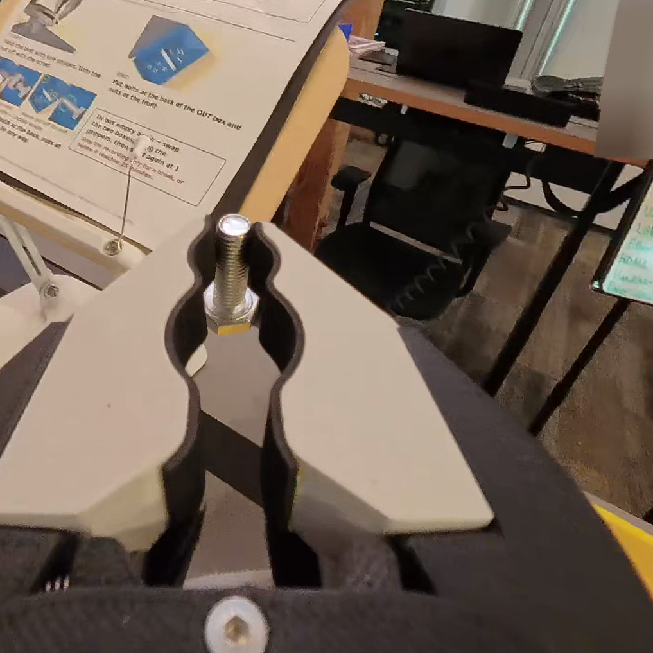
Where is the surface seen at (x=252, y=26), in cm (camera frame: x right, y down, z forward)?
(-5.7, -22.8, 36.2)

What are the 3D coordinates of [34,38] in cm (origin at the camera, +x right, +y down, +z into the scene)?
(-25.4, -25.3, 38.7)

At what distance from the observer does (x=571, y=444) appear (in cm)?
232.1

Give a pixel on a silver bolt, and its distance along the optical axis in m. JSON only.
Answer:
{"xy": [230, 281], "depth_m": 0.141}

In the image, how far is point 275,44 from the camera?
35.6 cm

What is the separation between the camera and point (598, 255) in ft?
13.083

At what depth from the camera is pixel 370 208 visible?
86.86 inches

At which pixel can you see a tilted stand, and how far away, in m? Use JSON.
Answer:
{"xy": [316, 108], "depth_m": 0.346}

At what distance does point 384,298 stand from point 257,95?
1.498 meters

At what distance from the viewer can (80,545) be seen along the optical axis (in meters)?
0.060

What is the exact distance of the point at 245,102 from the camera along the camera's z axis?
34.9 centimetres

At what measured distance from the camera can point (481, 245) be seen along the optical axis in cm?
181.6

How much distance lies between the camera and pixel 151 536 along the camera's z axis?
0.073 m
